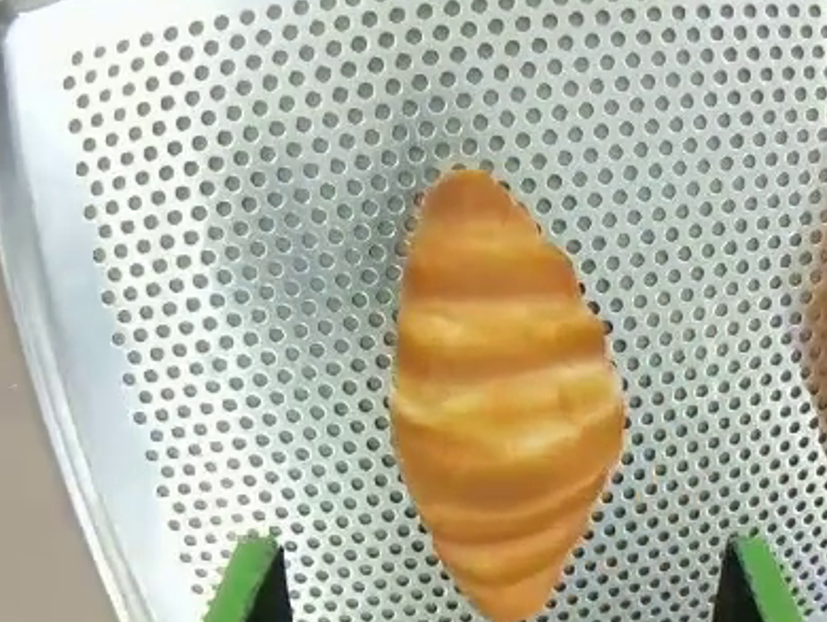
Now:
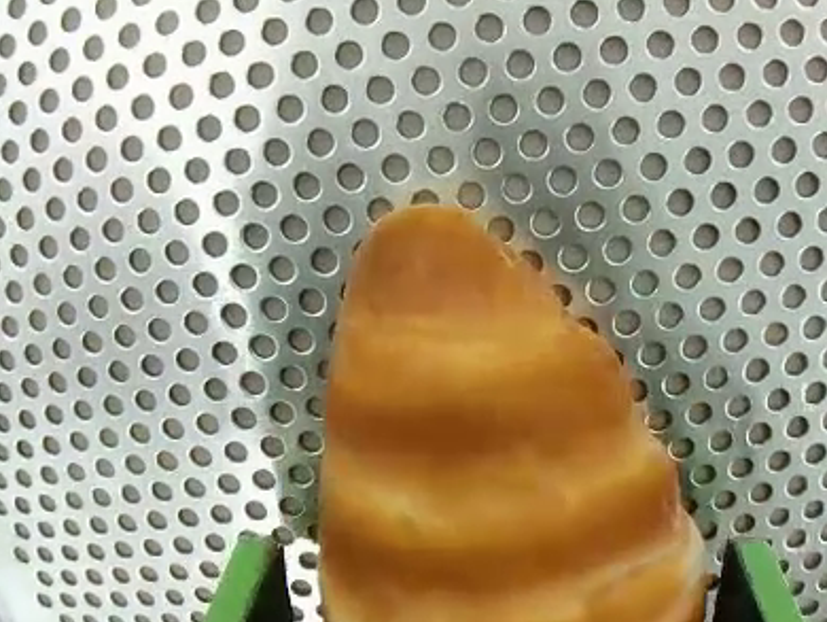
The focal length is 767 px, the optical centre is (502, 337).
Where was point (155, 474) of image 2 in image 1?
[265, 345]
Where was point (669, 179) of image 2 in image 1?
[599, 162]
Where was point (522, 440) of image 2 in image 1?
[524, 292]
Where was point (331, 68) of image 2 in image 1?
[408, 90]
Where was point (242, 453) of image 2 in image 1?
[329, 329]
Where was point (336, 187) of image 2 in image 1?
[406, 160]
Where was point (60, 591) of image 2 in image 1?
[168, 445]
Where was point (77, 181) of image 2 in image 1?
[235, 146]
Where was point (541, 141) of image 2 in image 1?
[527, 138]
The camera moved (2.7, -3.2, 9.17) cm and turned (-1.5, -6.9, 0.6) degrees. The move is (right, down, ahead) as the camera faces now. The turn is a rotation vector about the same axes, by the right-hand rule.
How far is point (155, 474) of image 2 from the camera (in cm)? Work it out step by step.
Same point in image 1: (265, 345)
Lens distortion: too large to triangulate
Depth by eye ~ 14.9 cm
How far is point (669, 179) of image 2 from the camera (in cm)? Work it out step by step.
Same point in image 1: (599, 162)
Lens distortion: small
Without the rotation = (599, 162) rotated by (1.5, 6.9, -0.6) degrees = (694, 135)
Parallax in y = 135 - 179 = -44 px
Pixels from centre = 135 - 337 = -202 px
Depth = (focal length * move down - pixels from centre * move ahead) / parallax = (767 * (-3.2) - (-202) * 9.17) / (-44) = (-2454.4 - (-1852.34)) / (-44) = -602.06 / (-44) = 13.7 cm
